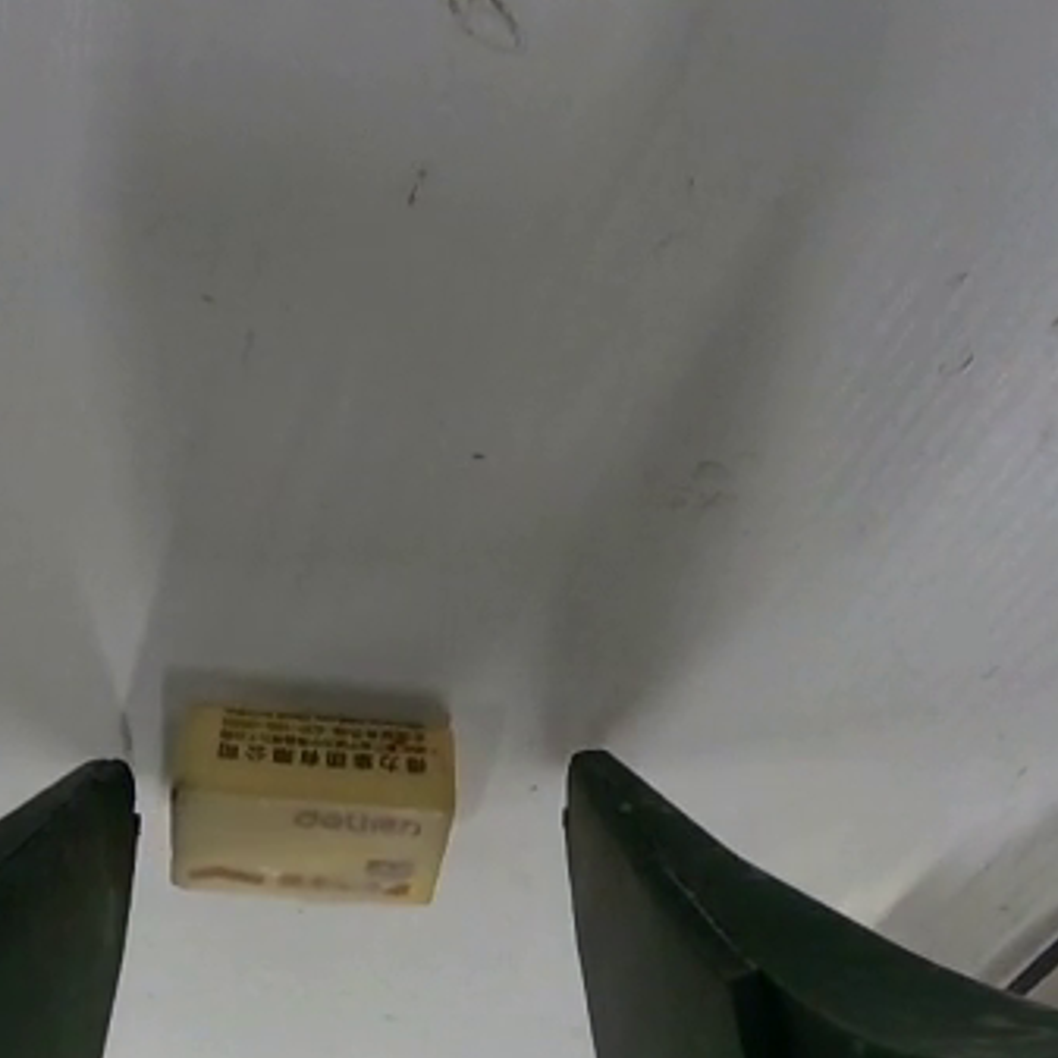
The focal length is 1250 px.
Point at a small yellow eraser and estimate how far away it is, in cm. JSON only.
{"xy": [312, 795], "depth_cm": 14.1}
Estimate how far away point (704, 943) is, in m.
0.09
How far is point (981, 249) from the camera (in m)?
0.10
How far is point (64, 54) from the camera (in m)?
0.10
